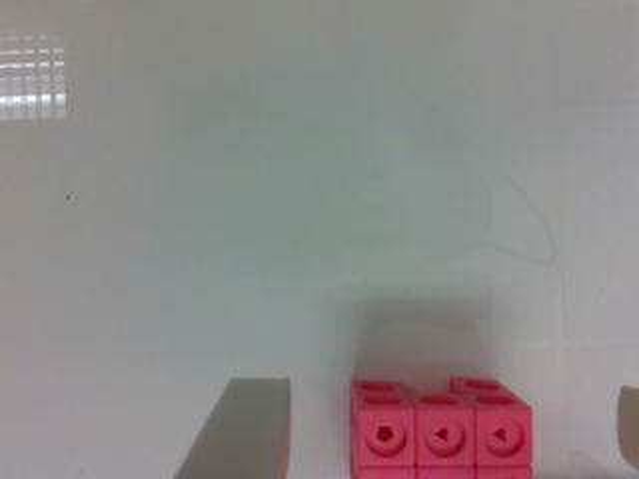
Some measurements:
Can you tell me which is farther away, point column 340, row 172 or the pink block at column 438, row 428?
Point column 340, row 172, by depth.
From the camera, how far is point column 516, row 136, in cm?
I'd say 24.2 centimeters.
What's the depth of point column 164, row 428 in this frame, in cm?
24.1 centimeters from the camera.
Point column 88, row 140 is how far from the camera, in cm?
About 24.0 centimeters.
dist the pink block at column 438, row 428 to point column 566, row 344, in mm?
Around 71 millimeters.
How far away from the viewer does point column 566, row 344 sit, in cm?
Its depth is about 24.3 centimeters.
